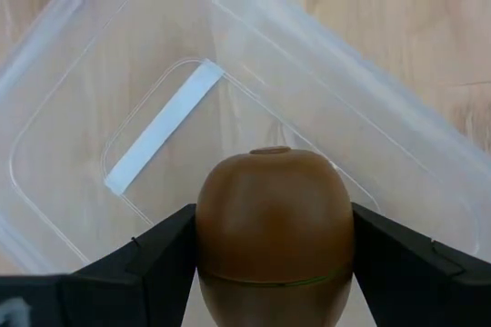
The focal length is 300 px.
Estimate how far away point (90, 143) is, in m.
0.152
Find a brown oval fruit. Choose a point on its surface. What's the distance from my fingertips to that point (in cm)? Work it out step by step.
Where the fingertips would meet: pixel (270, 215), depth ≈ 10.9 cm
Brown oval fruit: pixel (275, 222), depth ≈ 7.9 cm
Ahead = object depth - fingertip depth = 7.9 - 10.9 = -3.0 cm
Right of the fingertips ≈ -0.2 cm
Down from the fingertips ≈ -0.3 cm
Distance = √(ahead² + right² + down²) = √((-3.0)² + (-0.2)² + (-0.3)²) = 3.0 cm
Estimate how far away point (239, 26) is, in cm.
14.8
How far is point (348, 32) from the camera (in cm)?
14.3
